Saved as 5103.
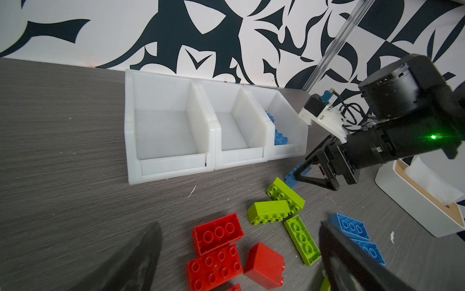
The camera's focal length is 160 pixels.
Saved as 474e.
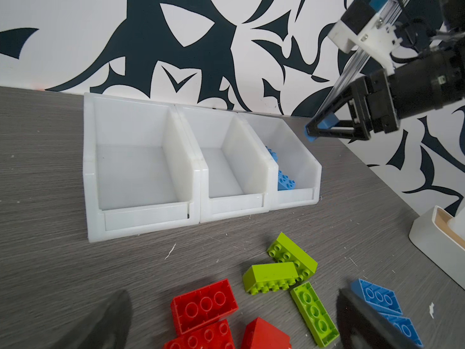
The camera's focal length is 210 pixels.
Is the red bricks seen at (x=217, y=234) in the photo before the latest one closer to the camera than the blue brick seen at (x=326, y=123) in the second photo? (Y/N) Y.
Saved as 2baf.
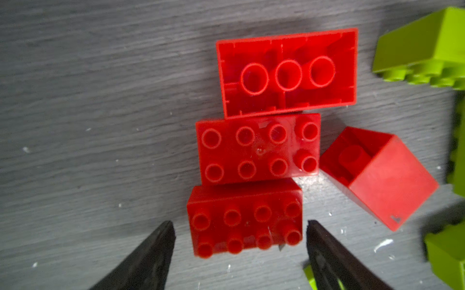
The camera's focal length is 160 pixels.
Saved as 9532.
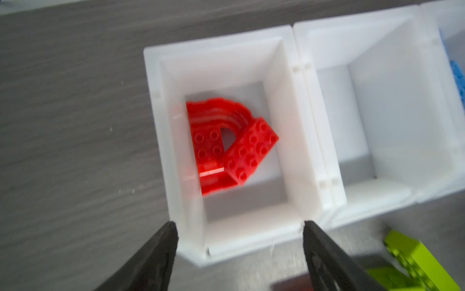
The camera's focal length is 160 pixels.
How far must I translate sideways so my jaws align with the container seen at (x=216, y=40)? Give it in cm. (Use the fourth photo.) 1.6 cm to the left.
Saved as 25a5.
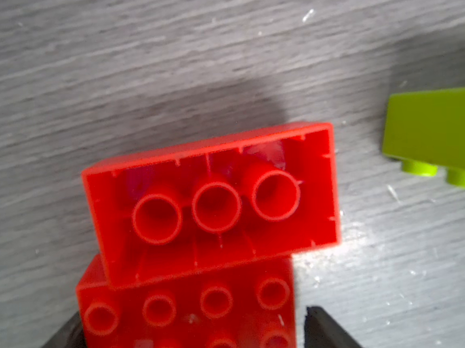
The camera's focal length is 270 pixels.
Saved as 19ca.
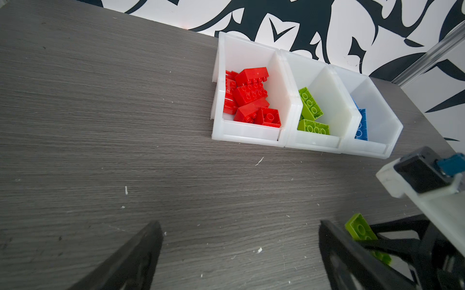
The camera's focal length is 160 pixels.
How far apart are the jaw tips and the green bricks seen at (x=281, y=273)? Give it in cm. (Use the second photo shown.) 19.2 cm.
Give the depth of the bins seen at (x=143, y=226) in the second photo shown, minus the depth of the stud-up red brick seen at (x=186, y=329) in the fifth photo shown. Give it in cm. 15.9 cm.
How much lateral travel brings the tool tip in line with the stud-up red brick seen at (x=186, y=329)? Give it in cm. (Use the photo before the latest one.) 0.3 cm to the left.
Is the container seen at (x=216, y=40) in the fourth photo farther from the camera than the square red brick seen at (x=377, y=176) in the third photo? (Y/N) Y.
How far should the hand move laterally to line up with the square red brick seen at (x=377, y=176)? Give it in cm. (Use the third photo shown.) 6.8 cm to the right.
